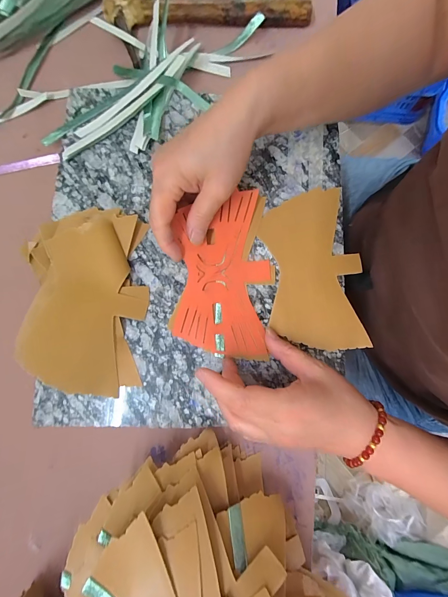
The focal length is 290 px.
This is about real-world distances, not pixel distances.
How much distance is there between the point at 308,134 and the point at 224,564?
396mm

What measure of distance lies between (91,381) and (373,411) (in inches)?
9.50

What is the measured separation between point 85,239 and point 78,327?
8.4 centimetres

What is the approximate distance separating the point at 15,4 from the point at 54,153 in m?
0.147

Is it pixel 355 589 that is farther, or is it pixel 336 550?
pixel 336 550

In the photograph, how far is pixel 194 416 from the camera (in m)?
0.267

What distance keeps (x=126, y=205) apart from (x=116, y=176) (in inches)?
1.36

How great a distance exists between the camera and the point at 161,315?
28.2 centimetres

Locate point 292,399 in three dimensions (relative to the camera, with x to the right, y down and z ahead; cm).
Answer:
(5.1, 7.5, 21.1)

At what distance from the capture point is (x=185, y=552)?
189 millimetres

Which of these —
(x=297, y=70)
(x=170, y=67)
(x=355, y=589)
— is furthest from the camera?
(x=355, y=589)

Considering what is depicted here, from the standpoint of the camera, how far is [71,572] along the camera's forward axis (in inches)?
7.79

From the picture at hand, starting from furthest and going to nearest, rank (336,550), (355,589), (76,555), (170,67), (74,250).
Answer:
(336,550) > (355,589) > (170,67) > (74,250) > (76,555)

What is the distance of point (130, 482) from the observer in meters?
0.219

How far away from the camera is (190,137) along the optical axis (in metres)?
0.227

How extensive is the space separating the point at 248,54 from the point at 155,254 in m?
0.274

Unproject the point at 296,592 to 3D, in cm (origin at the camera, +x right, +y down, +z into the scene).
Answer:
(5.4, 21.8, 20.8)

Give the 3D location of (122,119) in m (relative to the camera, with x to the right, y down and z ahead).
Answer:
(-0.109, -0.193, 0.312)

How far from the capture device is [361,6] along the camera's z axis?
0.782ft

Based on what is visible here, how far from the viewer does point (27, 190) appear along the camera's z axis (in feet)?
1.085

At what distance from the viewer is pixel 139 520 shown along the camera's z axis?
18.8cm

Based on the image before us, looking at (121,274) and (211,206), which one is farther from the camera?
(121,274)

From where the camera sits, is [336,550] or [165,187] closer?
[165,187]
